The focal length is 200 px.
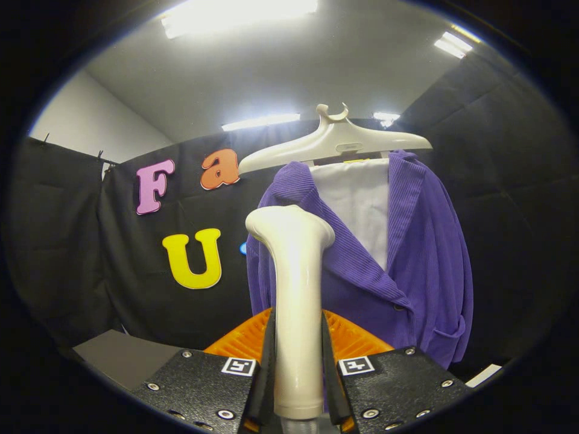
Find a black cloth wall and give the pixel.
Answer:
(61, 241)

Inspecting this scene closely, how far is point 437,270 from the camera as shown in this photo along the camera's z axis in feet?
0.744

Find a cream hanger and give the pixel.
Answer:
[336,141]

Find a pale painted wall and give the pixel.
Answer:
[85,120]

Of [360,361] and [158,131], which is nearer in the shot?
[360,361]

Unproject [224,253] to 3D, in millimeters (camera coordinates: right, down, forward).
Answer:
(-280, 178, 805)

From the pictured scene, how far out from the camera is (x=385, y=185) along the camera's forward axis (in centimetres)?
28.0

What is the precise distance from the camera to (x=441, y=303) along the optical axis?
21.4 centimetres

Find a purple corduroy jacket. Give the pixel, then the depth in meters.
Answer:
(423, 259), 0.239 meters

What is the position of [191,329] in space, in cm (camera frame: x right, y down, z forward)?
(-46.3, 58.9, 68.9)

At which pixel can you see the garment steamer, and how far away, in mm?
(295, 301), 114 mm

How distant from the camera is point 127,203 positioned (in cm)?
80.0

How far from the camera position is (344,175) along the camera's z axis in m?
0.285

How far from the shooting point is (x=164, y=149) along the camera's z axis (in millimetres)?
906

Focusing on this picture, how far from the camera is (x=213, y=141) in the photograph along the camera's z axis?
37.42 inches

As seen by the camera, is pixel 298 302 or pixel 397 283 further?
pixel 397 283

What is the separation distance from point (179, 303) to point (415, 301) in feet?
2.988

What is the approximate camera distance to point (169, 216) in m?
0.821

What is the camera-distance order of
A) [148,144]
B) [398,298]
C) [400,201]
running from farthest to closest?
[148,144], [400,201], [398,298]

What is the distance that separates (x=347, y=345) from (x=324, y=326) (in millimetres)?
25

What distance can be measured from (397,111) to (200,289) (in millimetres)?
3569

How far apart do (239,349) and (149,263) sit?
37.39 inches

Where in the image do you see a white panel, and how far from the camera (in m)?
[360, 199], 0.279 m
